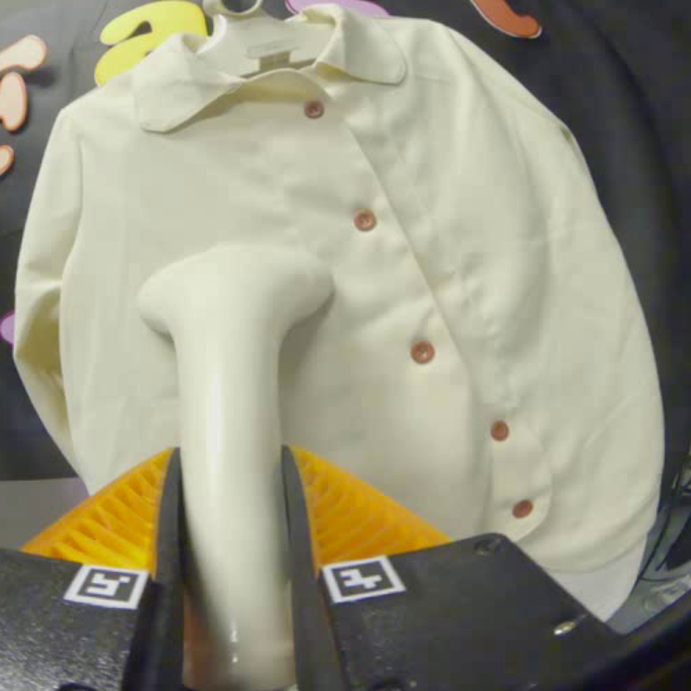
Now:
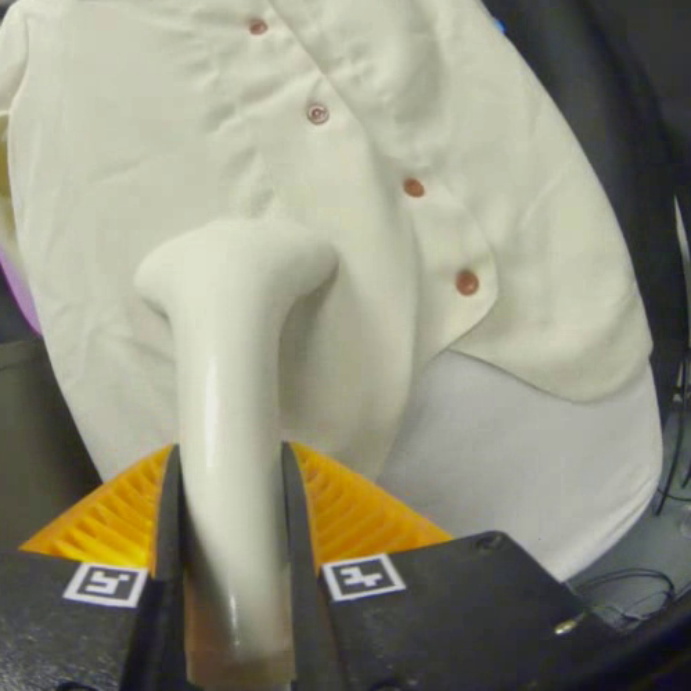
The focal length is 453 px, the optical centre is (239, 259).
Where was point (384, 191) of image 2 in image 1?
[473, 438]
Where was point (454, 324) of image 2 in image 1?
hidden
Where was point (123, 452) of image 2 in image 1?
hidden
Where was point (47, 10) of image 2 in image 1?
[105, 135]
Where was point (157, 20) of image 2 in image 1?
[244, 185]
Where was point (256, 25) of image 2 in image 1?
[362, 217]
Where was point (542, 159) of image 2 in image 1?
[619, 383]
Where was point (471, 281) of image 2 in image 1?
[527, 512]
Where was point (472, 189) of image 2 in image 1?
[551, 421]
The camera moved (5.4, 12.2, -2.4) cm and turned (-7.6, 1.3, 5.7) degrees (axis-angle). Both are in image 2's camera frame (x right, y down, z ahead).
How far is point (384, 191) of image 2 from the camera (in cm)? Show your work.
Match in image 1: (473, 438)
Lens distortion: too large to triangulate
Depth ~ 26.2 cm
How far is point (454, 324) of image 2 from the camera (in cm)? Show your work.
Match in image 1: hidden, so can't triangulate
Depth ~ 24.6 cm
